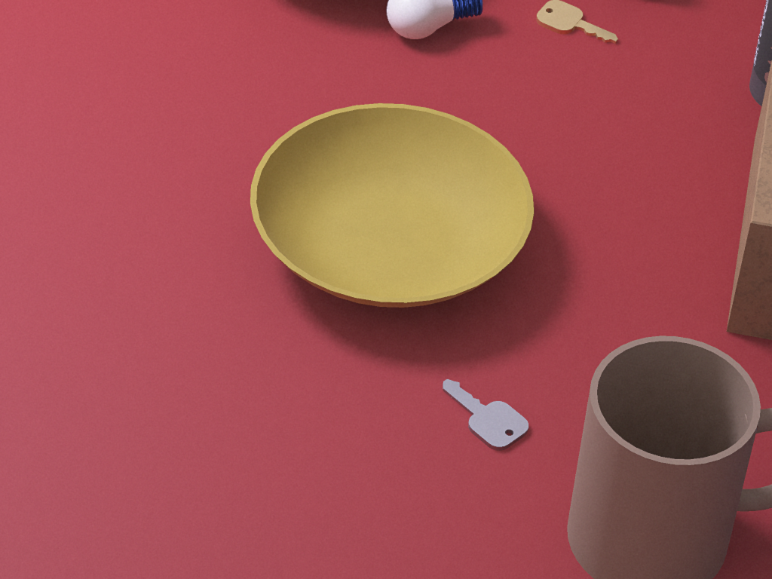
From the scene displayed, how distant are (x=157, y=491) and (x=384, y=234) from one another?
0.194 meters

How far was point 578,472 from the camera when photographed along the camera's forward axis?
1096mm

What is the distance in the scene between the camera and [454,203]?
1265 mm

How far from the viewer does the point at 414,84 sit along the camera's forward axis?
133.3 cm

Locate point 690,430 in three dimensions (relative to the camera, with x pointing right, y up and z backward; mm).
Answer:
(136, -63, -1123)

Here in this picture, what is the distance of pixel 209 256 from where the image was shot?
1238 mm

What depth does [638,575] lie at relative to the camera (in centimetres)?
109.5

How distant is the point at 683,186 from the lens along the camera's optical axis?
50.77 inches

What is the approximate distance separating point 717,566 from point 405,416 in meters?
0.163

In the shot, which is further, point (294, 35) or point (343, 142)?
point (294, 35)

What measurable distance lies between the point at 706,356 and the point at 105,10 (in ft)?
1.440

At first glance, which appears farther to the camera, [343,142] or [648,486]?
[343,142]

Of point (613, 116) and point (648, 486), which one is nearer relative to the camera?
point (648, 486)

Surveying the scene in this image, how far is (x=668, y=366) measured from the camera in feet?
3.604

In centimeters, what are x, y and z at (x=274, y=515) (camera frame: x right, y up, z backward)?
(-5.0, -10.1, -112.8)

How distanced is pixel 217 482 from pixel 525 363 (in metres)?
0.163

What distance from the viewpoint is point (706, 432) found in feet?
3.667
